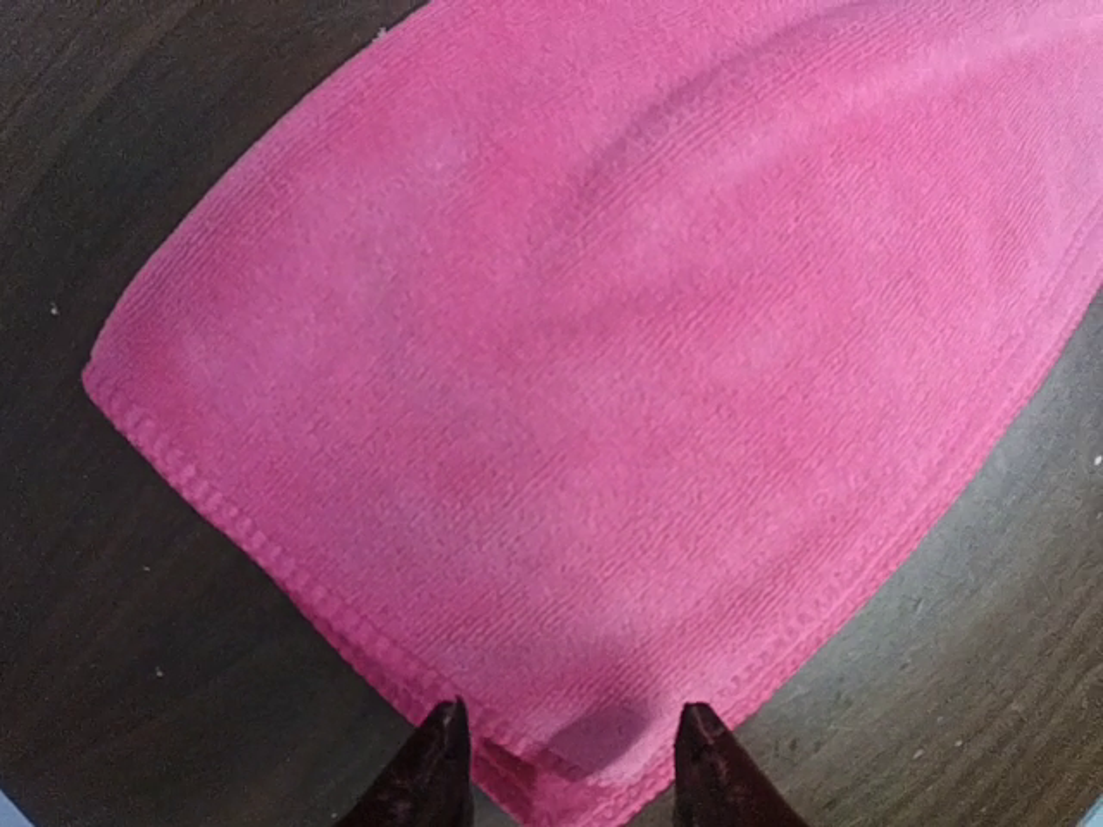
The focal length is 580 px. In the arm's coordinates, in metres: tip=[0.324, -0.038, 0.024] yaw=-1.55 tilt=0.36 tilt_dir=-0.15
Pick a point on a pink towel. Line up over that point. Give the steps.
Pink towel: pixel (588, 345)
Where the gripper would land: (569, 702)
Offset right in the picture ≈ 0.003 m
Offset up in the picture ≈ 0.067 m
Picture right, in the arm's axes = (cos(yaw), sin(yaw)) = (cos(-1.55), sin(-1.55)) = (0.021, -1.000)
Picture up, in the arm's axes = (-sin(yaw), cos(yaw)) = (1.000, 0.021)
Move = offset right * picture right + offset up * picture up = 0.003 * (0.021, -1.000) + 0.067 * (1.000, 0.021) = (0.067, -0.002) m
Target = tip + move = (0.324, -0.038) + (0.067, -0.002) = (0.391, -0.040) m
Distance to move = sqrt(0.067^2 + (-0.002)^2) = 0.067 m
Lined up to begin with (within 0.02 m)? 0.067 >= 0.02, so no
